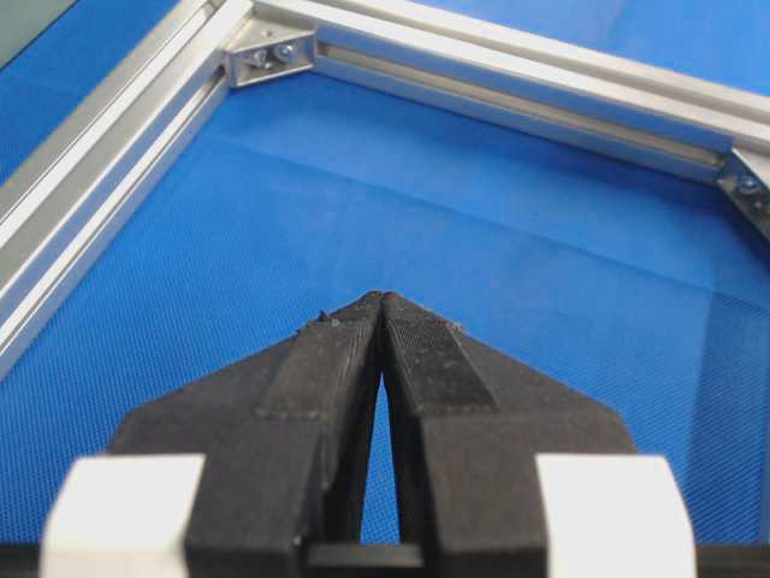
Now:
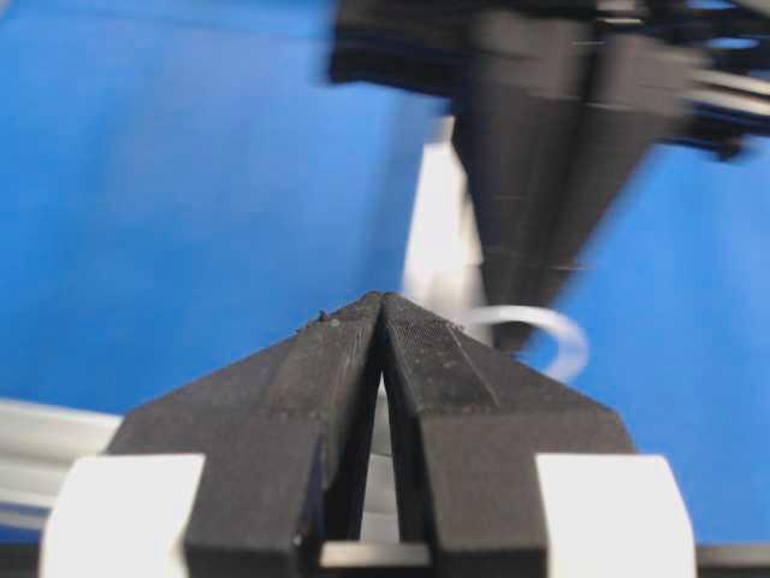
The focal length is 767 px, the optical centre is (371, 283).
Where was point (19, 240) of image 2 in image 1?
hidden
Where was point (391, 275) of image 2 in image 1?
out of view
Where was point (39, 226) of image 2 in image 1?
hidden
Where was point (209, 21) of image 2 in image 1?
[467, 194]
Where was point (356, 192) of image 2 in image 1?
hidden
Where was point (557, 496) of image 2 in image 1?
on the gripper
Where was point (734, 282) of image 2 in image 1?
out of view
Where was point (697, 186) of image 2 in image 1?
out of view
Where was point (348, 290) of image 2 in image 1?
out of view
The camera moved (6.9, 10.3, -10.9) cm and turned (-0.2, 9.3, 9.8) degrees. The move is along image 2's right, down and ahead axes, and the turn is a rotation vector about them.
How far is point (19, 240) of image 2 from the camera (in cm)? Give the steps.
Same point in image 1: hidden, so can't triangulate
Estimated depth: about 30.7 cm
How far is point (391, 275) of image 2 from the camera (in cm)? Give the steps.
Same point in image 1: out of view, so can't triangulate
Estimated depth: about 31.0 cm
